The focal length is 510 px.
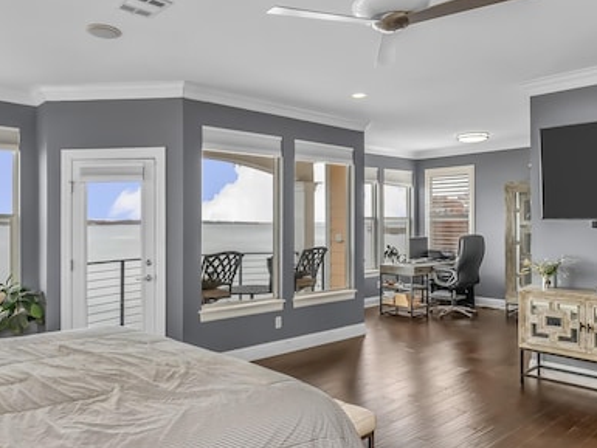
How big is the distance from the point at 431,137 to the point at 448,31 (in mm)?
4151

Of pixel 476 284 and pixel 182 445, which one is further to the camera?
pixel 476 284

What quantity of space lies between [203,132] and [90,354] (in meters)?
2.87

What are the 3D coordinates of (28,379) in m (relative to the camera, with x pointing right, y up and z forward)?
(-1.07, -0.61, 1.94)

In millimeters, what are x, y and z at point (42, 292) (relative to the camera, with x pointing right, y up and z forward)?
(-2415, -645, 4673)

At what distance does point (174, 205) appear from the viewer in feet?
15.1

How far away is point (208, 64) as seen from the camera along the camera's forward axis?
405cm

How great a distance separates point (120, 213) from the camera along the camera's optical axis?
4650mm

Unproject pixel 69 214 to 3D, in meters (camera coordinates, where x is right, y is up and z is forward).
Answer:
(-2.09, 0.08, 4.57)

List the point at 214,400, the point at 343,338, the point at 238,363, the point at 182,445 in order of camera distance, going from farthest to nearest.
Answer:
the point at 343,338 → the point at 238,363 → the point at 214,400 → the point at 182,445

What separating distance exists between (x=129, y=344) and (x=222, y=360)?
574 millimetres

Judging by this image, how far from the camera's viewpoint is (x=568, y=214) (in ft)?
14.8

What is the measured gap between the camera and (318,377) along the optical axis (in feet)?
14.6

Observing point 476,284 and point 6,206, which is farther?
point 476,284

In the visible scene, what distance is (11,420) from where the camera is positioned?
59.9 inches

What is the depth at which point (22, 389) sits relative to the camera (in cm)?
180

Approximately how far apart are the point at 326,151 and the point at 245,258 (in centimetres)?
154

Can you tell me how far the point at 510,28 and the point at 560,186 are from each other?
1.65m

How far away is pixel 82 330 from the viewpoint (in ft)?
9.14

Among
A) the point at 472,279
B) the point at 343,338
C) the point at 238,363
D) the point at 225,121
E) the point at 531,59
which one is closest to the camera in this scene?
the point at 238,363

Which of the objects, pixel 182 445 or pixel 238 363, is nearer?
pixel 182 445

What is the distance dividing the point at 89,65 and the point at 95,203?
4.06 ft

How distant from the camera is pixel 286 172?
5516mm
